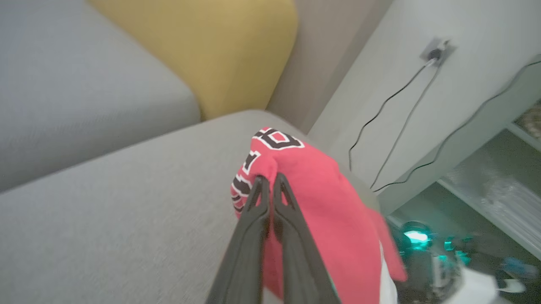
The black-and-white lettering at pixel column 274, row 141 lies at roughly 0.13 m from the camera.
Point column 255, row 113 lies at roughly 0.64 m from the camera.
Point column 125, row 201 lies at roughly 0.30 m from the camera.
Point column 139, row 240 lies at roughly 0.27 m from the camera.
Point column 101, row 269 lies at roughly 0.23 m from the camera.
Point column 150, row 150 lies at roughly 0.39 m from the camera.
